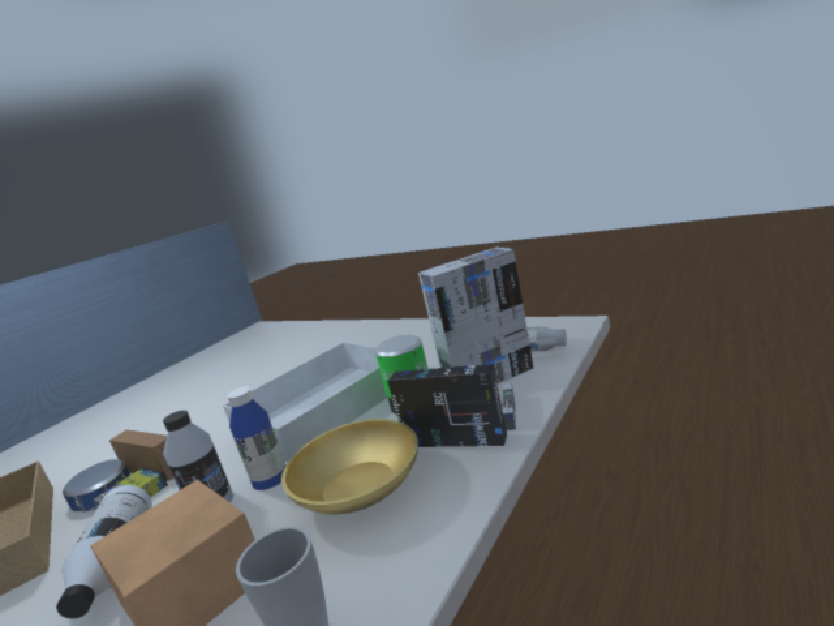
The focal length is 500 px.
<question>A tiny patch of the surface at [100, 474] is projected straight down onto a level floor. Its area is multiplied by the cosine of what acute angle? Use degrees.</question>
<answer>1°</answer>
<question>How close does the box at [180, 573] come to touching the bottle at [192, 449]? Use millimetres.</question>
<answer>46 millimetres</answer>
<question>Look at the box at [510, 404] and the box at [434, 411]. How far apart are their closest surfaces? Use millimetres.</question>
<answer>9 millimetres</answer>
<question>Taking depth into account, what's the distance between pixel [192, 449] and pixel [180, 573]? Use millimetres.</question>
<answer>186 millimetres</answer>
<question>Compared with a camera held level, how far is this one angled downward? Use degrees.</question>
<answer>17°</answer>
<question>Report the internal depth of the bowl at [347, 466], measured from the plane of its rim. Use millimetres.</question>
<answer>41 millimetres</answer>
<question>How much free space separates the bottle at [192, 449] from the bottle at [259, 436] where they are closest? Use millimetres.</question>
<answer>25 millimetres</answer>
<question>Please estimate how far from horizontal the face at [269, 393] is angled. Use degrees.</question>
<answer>90°</answer>
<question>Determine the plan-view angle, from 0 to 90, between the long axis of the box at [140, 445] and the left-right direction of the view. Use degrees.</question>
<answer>28°</answer>
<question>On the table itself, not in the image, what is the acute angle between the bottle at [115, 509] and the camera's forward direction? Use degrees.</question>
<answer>9°</answer>
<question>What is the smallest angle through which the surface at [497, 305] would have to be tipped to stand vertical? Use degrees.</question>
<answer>0°</answer>
